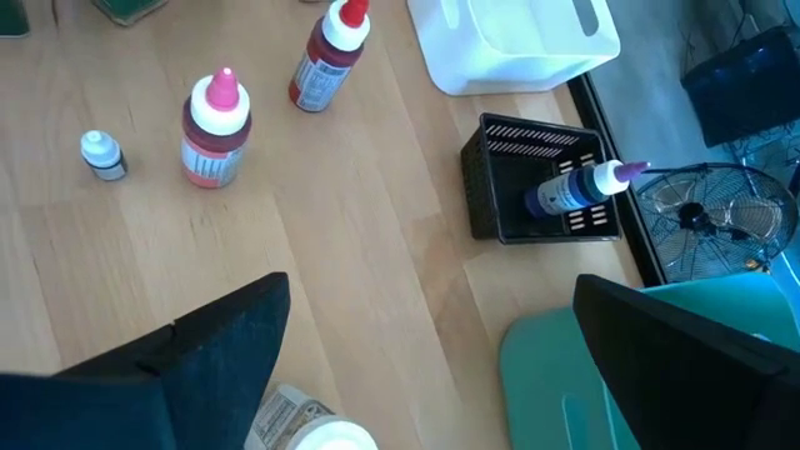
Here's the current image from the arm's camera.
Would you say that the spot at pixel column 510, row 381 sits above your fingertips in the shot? No.
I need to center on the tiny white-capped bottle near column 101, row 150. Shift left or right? Left.
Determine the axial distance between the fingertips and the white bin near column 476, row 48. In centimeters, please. Approximately 27 cm.
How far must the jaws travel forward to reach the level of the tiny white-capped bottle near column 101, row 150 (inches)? Approximately 5 in.
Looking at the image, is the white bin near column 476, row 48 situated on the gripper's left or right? Right.
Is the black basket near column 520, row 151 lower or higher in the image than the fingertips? Higher.
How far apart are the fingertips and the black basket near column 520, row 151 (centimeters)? Approximately 33 cm.
